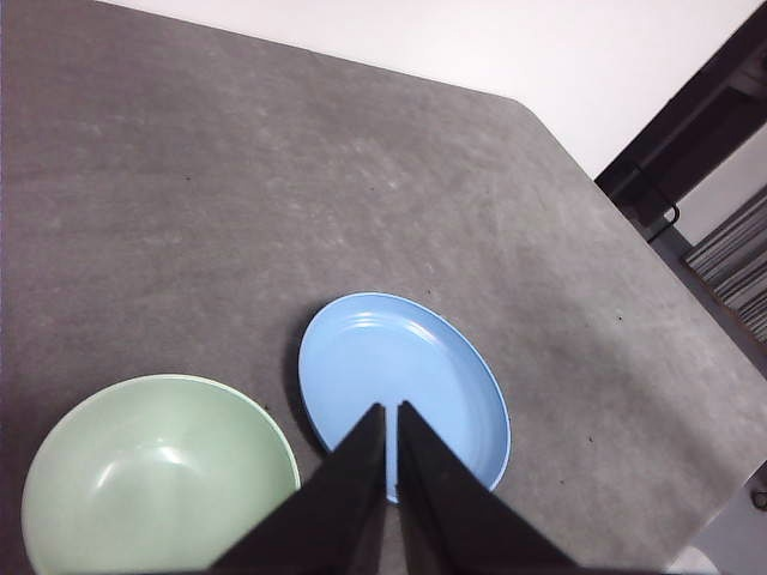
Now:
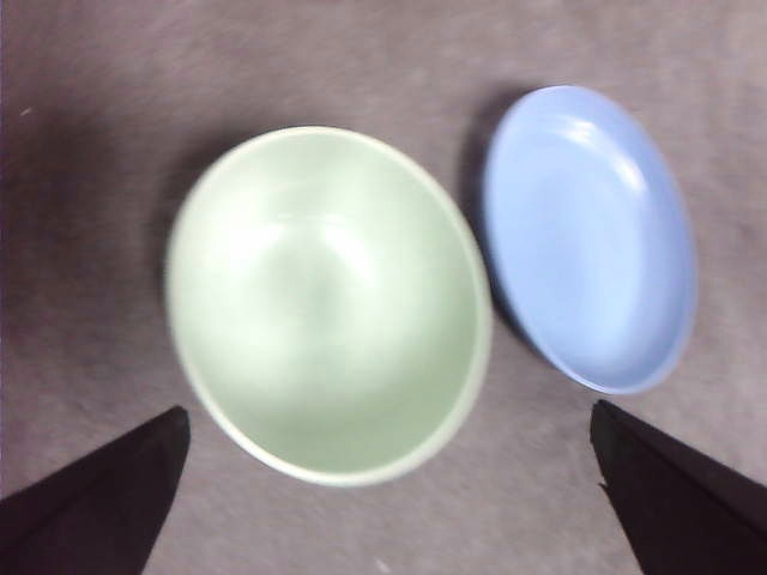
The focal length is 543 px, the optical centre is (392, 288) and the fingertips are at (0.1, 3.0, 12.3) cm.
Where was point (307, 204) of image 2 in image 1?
[133, 438]
